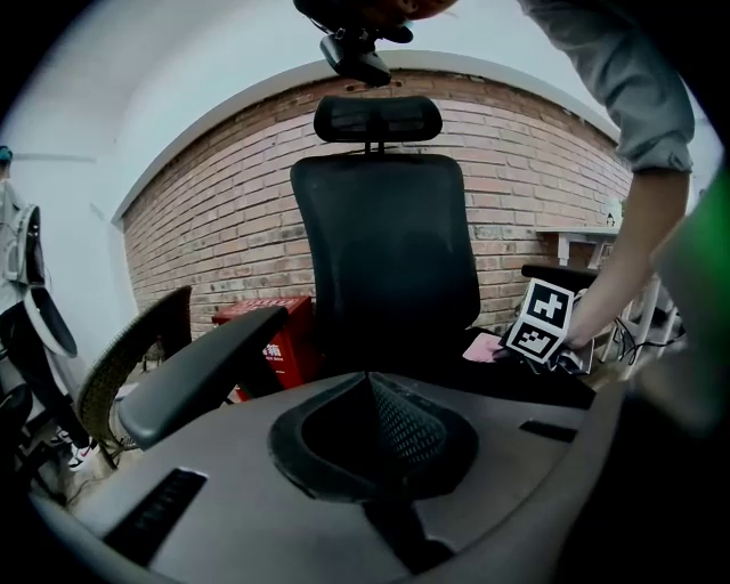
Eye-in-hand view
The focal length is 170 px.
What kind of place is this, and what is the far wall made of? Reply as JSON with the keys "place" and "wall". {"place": "indoor room", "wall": "brick"}
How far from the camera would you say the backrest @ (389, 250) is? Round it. 43 cm
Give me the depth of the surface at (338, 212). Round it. 43 cm
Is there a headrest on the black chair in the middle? Yes, there is.
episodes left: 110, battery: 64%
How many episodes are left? There are 110 episodes left.
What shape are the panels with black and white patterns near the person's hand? The patterned panels are roughly square.
